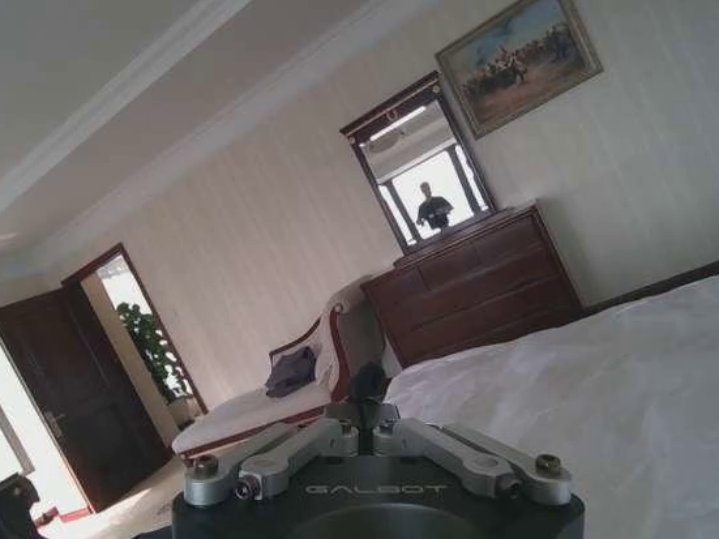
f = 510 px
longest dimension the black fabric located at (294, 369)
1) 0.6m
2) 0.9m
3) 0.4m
3

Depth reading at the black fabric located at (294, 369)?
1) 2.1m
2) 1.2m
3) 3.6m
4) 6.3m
3

